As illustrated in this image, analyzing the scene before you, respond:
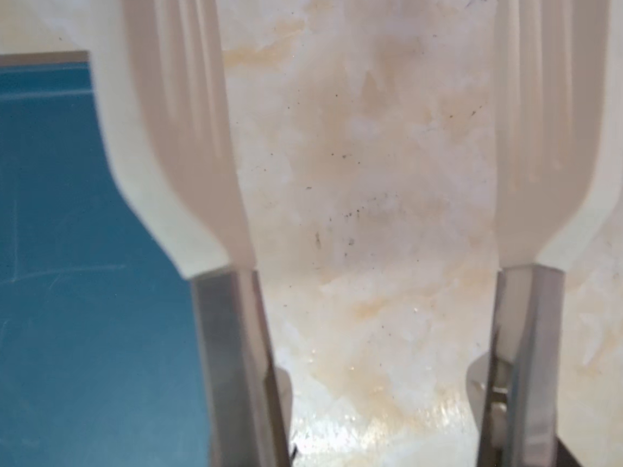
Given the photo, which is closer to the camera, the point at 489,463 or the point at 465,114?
the point at 489,463

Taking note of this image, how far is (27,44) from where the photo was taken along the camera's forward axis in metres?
0.194

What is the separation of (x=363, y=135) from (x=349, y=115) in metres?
0.012

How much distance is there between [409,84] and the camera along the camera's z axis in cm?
17.6

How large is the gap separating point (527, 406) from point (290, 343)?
139mm

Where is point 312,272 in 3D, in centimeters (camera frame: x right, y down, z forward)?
(0.3, 1.8, 18.4)

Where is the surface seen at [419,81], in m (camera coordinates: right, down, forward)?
(0.056, -0.073, 0.176)

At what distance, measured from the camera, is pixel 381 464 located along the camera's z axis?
0.183m

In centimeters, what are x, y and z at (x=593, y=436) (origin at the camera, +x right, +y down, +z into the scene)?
(14.9, 10.2, 17.1)

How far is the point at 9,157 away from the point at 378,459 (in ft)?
0.689

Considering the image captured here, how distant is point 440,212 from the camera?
17.6 centimetres

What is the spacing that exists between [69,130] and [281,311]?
0.392 feet

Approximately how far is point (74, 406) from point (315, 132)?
155 mm

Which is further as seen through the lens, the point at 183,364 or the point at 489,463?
the point at 183,364

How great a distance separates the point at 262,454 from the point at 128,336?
145 mm

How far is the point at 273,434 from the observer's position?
6.1cm

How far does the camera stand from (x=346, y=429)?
0.604 ft

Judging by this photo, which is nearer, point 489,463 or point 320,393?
point 489,463

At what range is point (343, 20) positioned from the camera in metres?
0.179

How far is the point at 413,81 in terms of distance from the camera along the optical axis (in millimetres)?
176

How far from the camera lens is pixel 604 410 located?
17.0 cm
